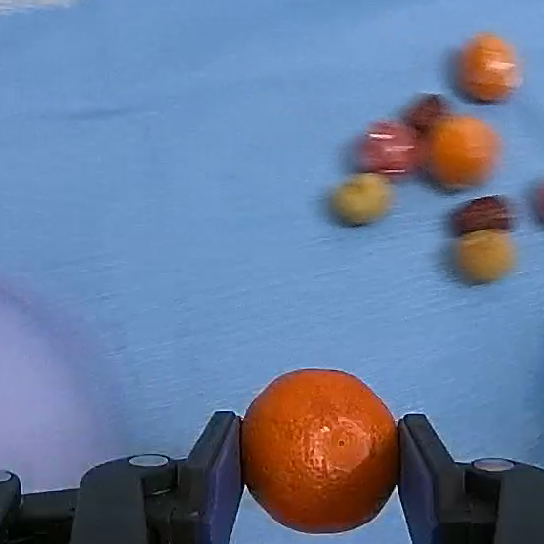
Operator: Would pulling the separate orange fruit at column 489, row 62 to the left bring it closer to the centre of the photo?
Robot: yes
Operator: With columns numbered from the right edge, is the column shift that would bring the separate orange fruit at column 489, row 62 to the centre positive or negative?
Robot: positive
